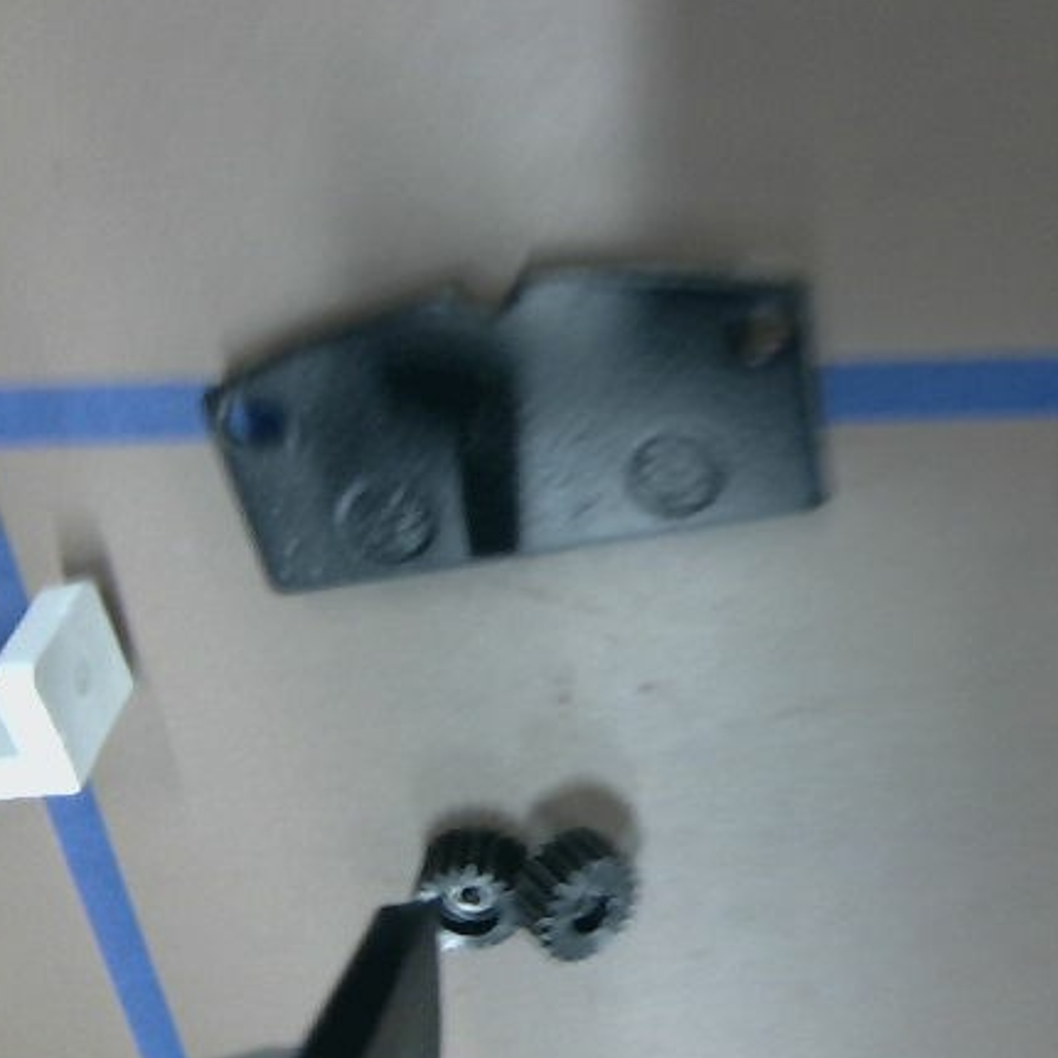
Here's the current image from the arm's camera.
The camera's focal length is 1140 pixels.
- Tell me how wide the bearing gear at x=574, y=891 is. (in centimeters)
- 2.1 centimeters.
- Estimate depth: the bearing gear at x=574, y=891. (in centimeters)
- 20.7 centimeters.
